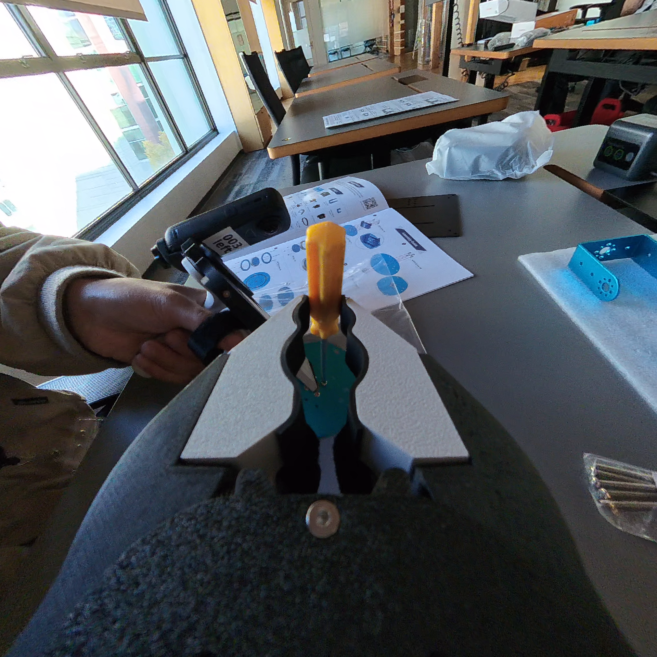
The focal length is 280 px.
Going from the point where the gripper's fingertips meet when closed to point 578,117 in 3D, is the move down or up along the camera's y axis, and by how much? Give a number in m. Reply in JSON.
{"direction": "up", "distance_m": 1.303}

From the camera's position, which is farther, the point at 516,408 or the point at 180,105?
the point at 180,105

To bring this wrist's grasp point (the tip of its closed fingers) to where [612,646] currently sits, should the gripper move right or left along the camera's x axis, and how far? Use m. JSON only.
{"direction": "right", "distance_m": 0.041}

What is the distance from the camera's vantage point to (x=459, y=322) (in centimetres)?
26.6

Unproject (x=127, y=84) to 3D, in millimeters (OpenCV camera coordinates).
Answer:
(-1832, -2226, 2516)

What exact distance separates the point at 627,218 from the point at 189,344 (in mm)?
494

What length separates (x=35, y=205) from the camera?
66.65 inches

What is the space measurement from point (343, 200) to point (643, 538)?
481mm

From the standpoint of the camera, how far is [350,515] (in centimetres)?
5.0

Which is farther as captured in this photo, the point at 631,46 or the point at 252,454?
the point at 631,46

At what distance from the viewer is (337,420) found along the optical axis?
0.217 m

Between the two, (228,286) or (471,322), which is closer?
(228,286)

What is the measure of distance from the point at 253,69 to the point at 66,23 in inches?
82.75

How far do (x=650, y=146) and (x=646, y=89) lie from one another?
348.4 cm

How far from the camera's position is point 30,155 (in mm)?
1701

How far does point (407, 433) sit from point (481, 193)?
0.491m

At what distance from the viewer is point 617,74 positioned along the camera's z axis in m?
1.161

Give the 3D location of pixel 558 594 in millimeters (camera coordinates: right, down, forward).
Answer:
(37, 42, 44)

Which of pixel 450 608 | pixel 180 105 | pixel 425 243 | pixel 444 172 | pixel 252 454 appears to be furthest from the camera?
pixel 180 105

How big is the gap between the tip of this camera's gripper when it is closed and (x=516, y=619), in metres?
0.129

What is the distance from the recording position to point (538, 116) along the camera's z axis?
0.420 meters

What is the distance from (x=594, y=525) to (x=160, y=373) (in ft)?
1.014

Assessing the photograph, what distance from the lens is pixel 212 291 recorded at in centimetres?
21.6

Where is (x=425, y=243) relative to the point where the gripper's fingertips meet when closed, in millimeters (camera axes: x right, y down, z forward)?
(130, -98, 215)

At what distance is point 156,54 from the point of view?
298.8 centimetres

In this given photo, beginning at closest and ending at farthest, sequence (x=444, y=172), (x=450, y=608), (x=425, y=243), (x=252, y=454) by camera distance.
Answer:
(x=450, y=608) < (x=252, y=454) < (x=425, y=243) < (x=444, y=172)

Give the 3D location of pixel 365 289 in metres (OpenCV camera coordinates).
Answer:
(0.044, -0.046, 0.326)
